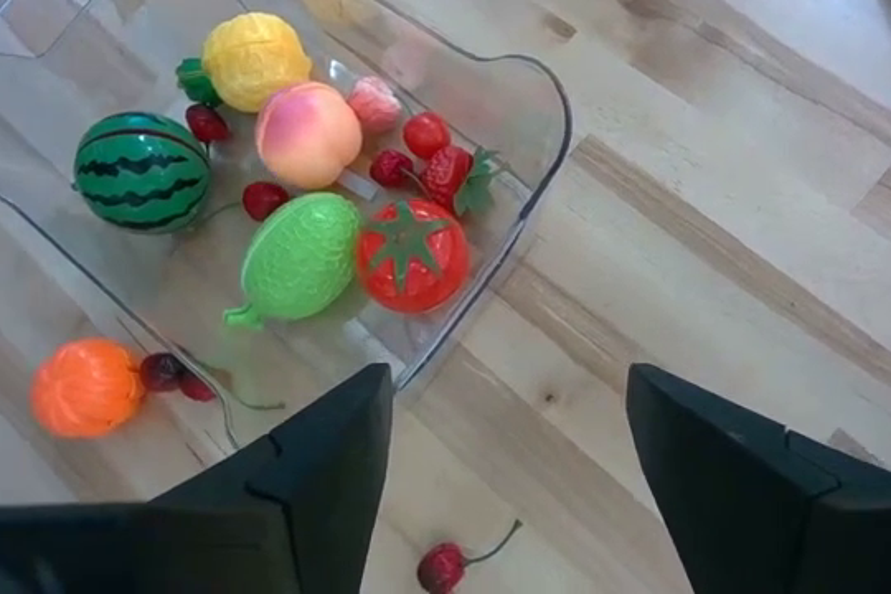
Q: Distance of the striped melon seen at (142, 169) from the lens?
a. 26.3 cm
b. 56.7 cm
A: a
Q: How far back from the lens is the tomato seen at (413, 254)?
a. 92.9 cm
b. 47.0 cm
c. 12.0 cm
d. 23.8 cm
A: d
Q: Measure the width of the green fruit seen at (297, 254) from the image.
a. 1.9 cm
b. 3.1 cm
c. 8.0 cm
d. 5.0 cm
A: d
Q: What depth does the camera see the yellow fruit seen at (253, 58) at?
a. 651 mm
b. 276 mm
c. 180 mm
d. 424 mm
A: b
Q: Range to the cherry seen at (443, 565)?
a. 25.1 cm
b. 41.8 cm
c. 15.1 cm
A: a
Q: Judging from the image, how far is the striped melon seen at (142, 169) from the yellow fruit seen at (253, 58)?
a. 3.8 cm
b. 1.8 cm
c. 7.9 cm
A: c
